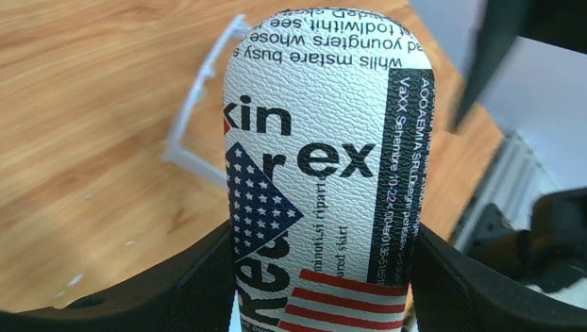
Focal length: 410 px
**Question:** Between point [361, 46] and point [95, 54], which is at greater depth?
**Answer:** point [95, 54]

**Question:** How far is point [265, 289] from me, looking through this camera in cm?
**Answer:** 12.5

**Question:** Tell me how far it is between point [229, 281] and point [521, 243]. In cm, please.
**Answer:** 39.1

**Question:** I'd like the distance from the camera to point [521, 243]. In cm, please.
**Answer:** 41.3

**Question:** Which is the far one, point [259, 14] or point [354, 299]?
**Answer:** point [259, 14]

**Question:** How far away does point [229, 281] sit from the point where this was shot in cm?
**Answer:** 12.7

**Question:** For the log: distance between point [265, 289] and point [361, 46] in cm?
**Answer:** 7.6

